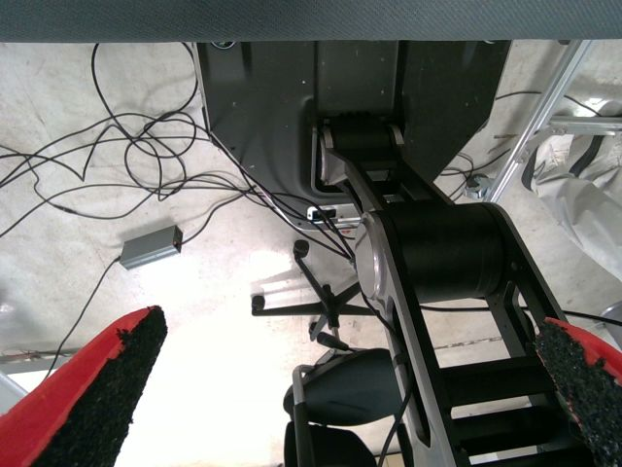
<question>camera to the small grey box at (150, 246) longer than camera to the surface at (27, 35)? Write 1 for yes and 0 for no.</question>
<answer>1</answer>
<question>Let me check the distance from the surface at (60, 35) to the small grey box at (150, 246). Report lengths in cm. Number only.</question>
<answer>128.8</answer>
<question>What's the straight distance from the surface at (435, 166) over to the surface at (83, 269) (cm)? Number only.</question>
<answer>129.1</answer>
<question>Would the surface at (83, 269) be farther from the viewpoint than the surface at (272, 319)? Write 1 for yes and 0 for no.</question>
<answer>0</answer>
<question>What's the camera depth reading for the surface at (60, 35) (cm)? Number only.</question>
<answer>10.9</answer>
